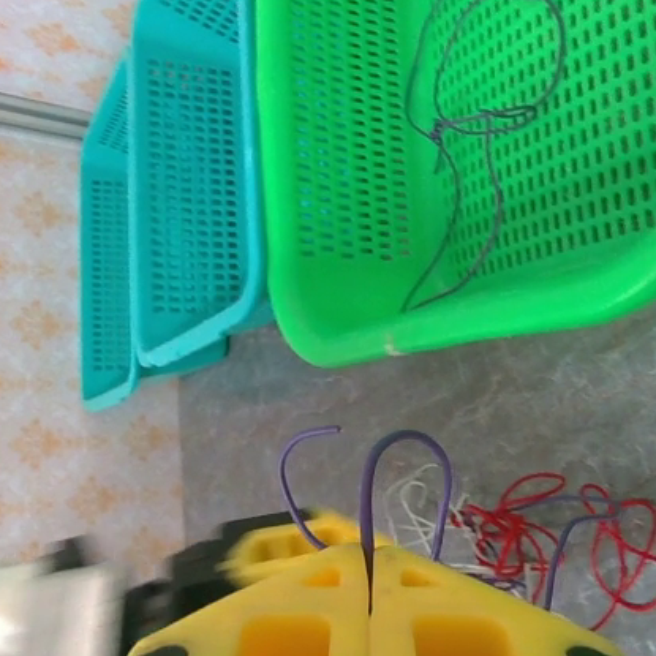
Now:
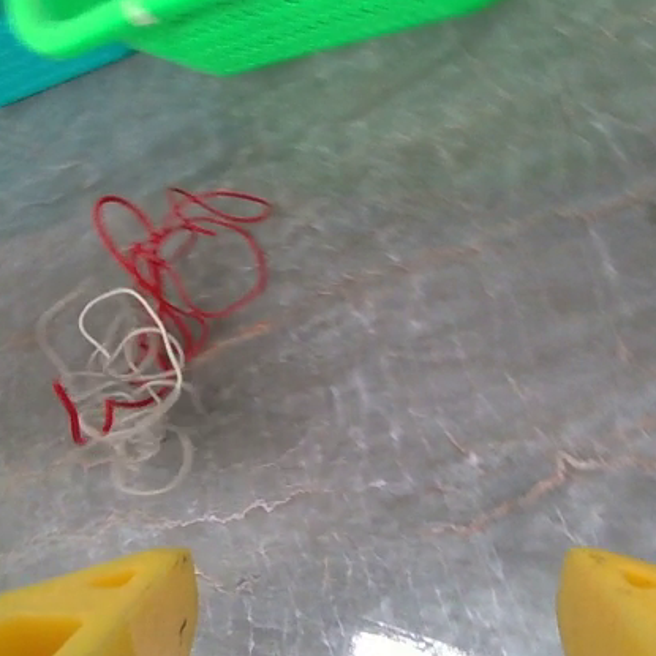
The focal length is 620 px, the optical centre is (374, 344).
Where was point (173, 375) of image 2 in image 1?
hidden
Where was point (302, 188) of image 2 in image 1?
[565, 421]
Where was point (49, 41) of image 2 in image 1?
[316, 354]
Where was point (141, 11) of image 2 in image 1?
[393, 348]
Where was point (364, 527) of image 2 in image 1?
out of view
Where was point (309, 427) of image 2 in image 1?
out of view
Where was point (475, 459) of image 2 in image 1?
out of view
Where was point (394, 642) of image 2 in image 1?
out of view
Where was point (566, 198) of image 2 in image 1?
out of view
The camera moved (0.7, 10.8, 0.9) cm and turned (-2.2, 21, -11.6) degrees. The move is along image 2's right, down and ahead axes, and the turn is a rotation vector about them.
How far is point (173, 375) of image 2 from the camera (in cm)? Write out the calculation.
Same point in image 1: hidden, so can't triangulate
Depth ≈ 33.3 cm
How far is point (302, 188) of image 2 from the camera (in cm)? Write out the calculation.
Same point in image 1: (565, 421)
Lens distortion: small
Corrected for the turn = (565, 421) rotated by (2.2, -21, 11.6) degrees = (317, 407)
Parallax in y = 407 − 188 = 219 px
Pixels from centre = 407 − 344 = 63 px
Depth = (focal length × move down − pixels from centre × move ahead) / parallax = (620 × 10.8 − 63 × 0.9) / 219 = (6696 − 56.7) / 219 = 6639.3 / 219 = 30.3 cm
